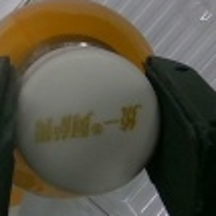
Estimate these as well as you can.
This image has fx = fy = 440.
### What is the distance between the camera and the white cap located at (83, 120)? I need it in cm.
8.9 centimeters

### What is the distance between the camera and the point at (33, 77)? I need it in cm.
8.8 centimeters

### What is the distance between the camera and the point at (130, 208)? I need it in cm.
27.5 centimeters

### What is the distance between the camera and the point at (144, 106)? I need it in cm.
9.3 centimeters

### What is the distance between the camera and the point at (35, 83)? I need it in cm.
8.8 centimeters

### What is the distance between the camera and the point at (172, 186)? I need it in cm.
9.1 centimeters

